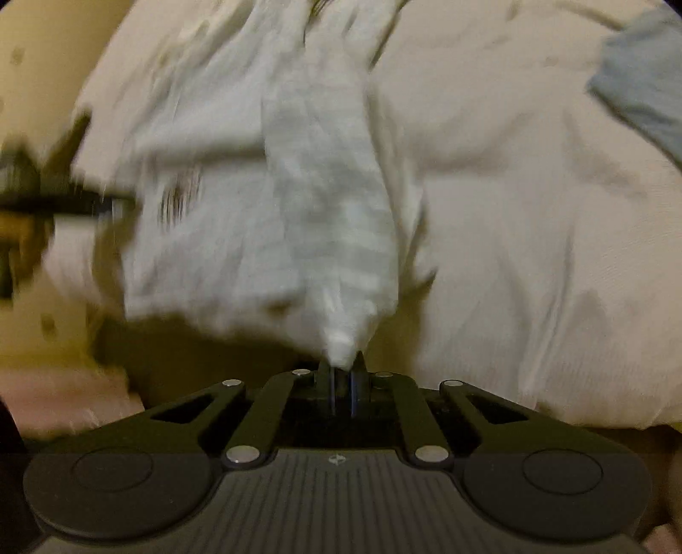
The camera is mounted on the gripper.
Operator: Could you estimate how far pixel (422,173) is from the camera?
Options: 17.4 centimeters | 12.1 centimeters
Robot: 17.4 centimeters
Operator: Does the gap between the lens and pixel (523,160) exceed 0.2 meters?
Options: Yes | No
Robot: No
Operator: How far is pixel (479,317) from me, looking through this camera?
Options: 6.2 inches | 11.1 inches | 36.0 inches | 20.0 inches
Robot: 6.2 inches
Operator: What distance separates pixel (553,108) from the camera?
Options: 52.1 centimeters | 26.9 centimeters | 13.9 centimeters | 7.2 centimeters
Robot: 13.9 centimeters
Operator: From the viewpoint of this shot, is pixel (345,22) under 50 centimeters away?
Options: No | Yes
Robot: Yes
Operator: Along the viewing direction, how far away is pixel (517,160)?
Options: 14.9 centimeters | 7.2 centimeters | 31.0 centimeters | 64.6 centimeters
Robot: 14.9 centimeters
